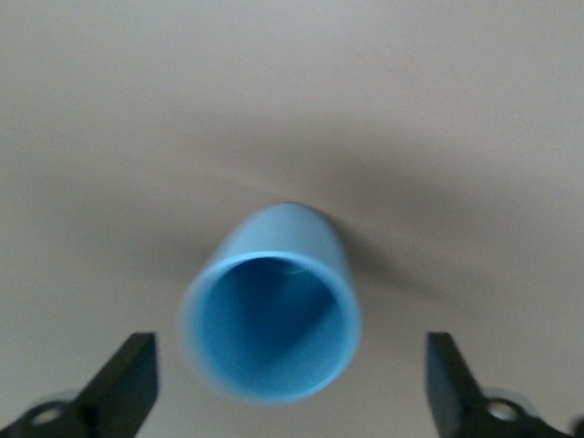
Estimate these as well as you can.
Operator: So is the blue cup located at (274, 320) left of the fingers, or right of them?
Robot: Left
